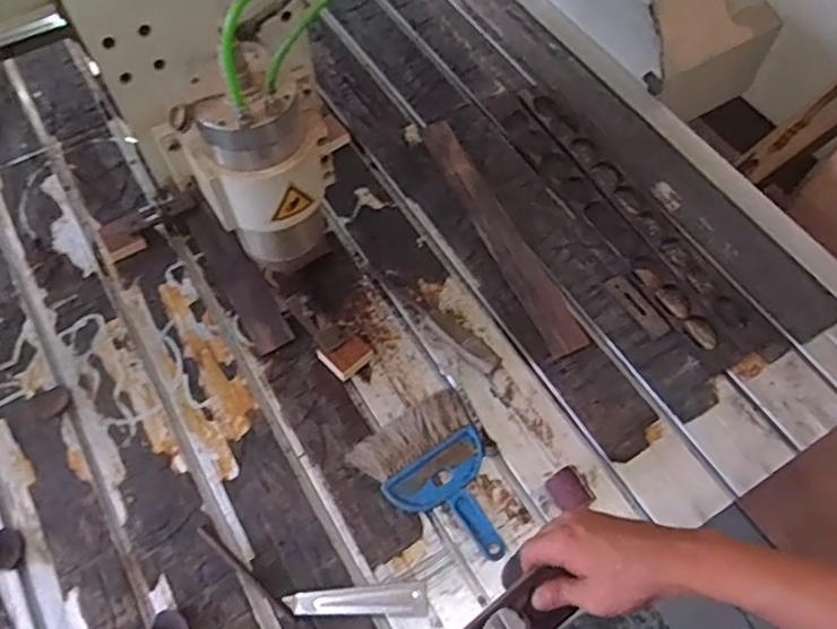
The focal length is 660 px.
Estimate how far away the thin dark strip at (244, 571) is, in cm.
68.9
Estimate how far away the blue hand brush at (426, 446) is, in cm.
72.8
